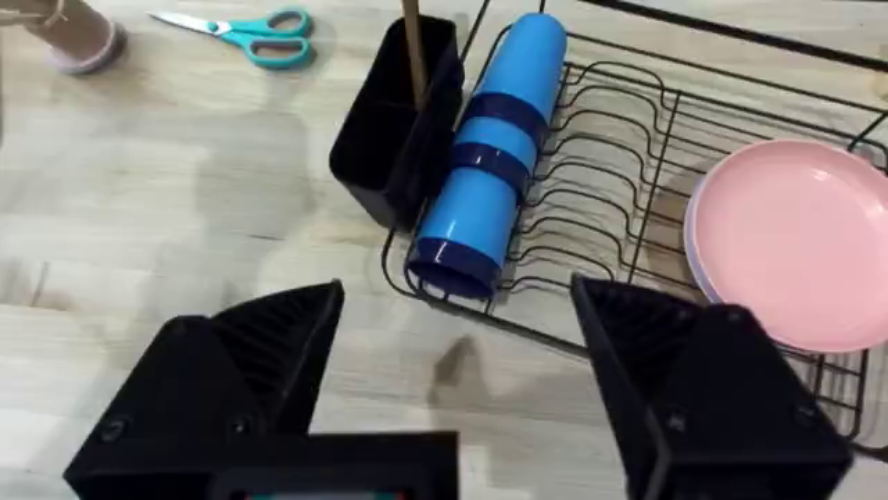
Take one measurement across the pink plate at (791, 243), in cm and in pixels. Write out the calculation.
Physical span ≈ 17.3 cm
Edge pixels: (786, 140), (786, 345)
Span in pixels = 345 − 140 = 205 px
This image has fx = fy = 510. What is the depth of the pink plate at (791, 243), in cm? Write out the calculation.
Distance from the camera = focal length × physical span ÷ span in pixels = 510 × 17.3 ÷ 205 = 43.0 cm
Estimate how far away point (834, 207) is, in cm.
43.3
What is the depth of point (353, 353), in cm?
45.8
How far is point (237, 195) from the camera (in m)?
0.514
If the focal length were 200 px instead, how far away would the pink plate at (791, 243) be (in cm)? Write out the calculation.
Distance from the camera = focal length × physical span ÷ span in pixels = 200 × 17.3 ÷ 205 = 16.9 cm
